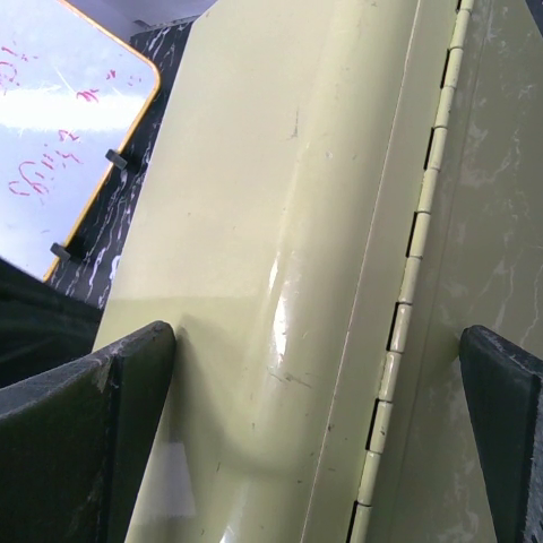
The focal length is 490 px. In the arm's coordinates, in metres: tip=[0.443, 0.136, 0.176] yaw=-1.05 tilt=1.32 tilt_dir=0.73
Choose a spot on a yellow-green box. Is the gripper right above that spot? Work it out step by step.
Yellow-green box: pixel (316, 170)
Going straight down, the gripper lands at: (316, 334)
Error right in the image ~ 0.029 m
Error up in the image ~ 0.028 m
Image right, in the arm's axes = (cos(yaw), sin(yaw)) = (cos(-1.05), sin(-1.05)) = (0.498, -0.867)
Image up, in the arm's axes = (-sin(yaw), cos(yaw)) = (0.867, 0.498)
Move = error right * image right + error up * image up = 0.029 * (0.498, -0.867) + 0.028 * (0.867, 0.498) = (0.039, -0.011) m
New position = tip + move = (0.443, 0.136) + (0.039, -0.011) = (0.482, 0.125) m
Length of the move = sqrt(0.039**2 + (-0.011)**2) = 0.041 m
Lined up (within 0.02 m)? 0.041 >= 0.02, so no
